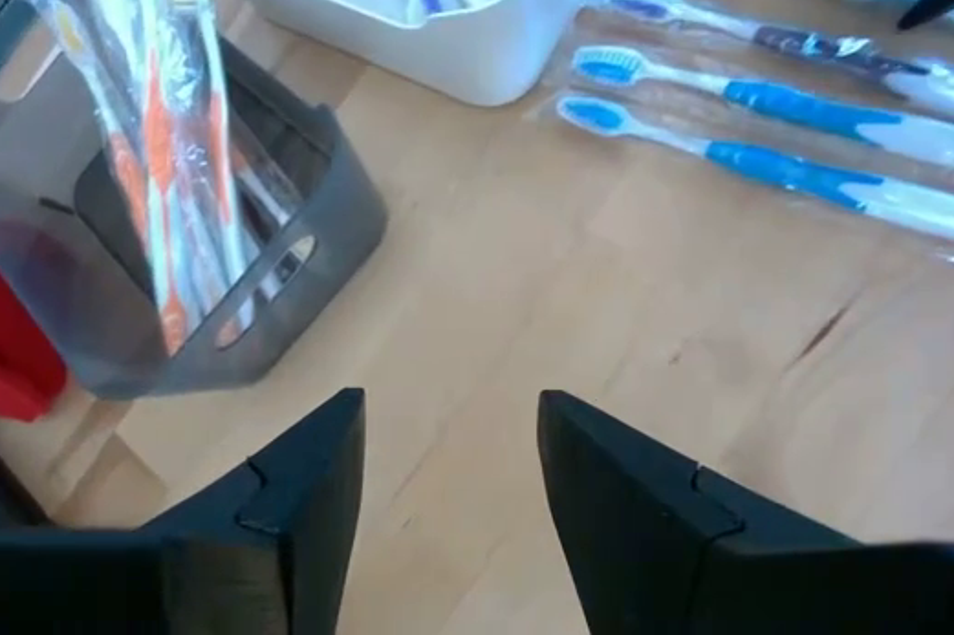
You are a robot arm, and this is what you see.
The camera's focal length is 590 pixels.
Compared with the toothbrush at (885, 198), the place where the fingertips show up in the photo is lower.
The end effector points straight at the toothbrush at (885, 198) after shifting 0.18 m right and 0.02 m up.
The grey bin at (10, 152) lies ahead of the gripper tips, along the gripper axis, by 0.23 m.
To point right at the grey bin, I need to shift 0.22 m left and 0.03 m up.
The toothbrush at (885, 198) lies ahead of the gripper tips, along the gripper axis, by 0.13 m.
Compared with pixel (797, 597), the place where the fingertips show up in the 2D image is higher.
